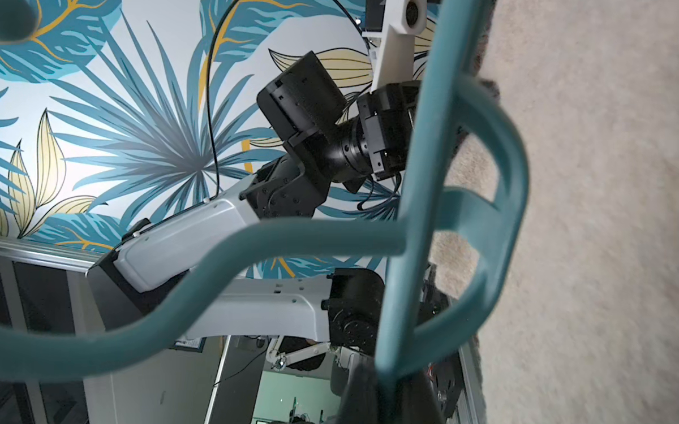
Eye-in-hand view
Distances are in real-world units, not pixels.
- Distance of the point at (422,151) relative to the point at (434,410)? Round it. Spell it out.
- Five centimetres.
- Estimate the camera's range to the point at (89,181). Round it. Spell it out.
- Eighty-four centimetres.
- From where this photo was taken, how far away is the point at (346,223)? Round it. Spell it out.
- Eight centimetres.
